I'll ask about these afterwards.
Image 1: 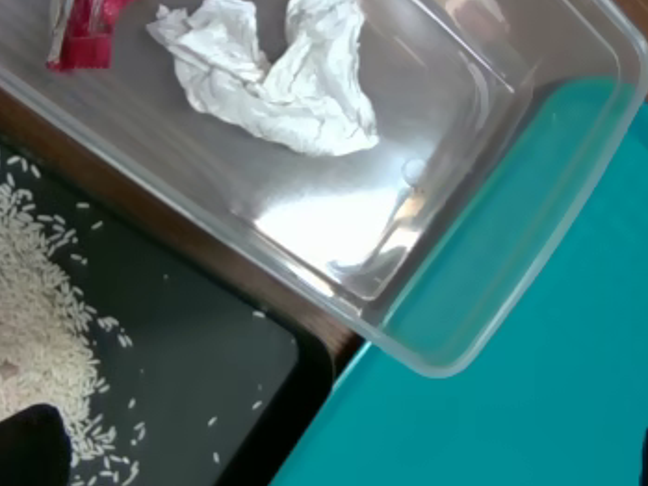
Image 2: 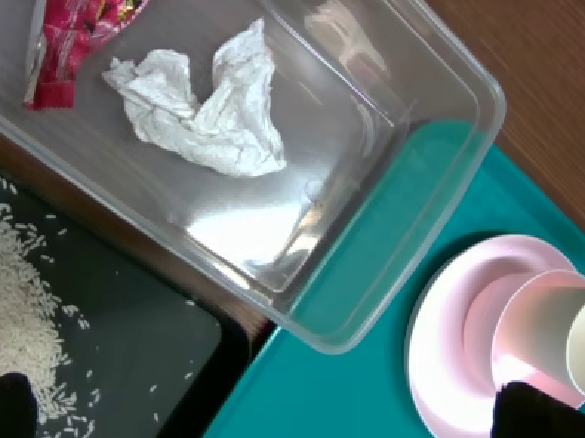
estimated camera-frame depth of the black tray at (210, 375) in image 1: 33 centimeters
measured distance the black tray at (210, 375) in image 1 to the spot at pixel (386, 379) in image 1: 10 centimeters
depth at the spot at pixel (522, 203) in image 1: 30 centimeters
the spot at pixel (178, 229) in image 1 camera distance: 32 centimeters
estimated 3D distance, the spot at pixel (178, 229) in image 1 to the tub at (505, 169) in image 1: 19 centimeters
